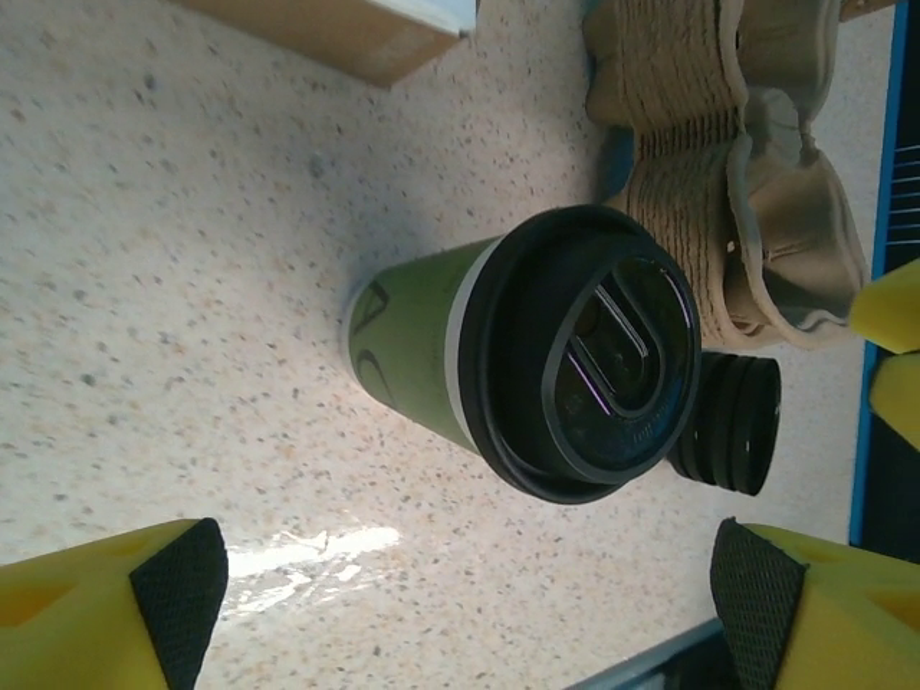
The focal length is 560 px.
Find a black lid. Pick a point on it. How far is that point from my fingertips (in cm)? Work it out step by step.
Where the fingertips would meet: pixel (467, 549), depth ~ 9.3 cm
Black lid: pixel (582, 322), depth ~ 15.2 cm
Forward = object depth - fingertip depth = 15.2 - 9.3 = 5.9 cm
Right of the fingertips ~ 3.2 cm
Down from the fingertips ~ -4.0 cm
Straight-line distance = sqrt(forward**2 + right**2 + down**2) = sqrt(5.9**2 + 3.2**2 + (-4.0)**2) = 7.8 cm
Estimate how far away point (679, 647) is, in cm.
42.3
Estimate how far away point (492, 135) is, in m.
0.286
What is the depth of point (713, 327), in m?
0.264
